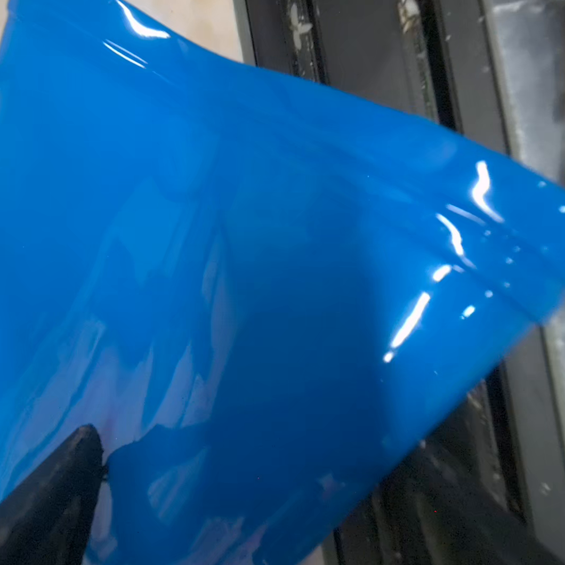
Prompt: How far does the glossy blue rubber boot at (245,273) sit from the gripper fingertips (cm)? Answer in JSON.
Response: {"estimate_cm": 4.4}

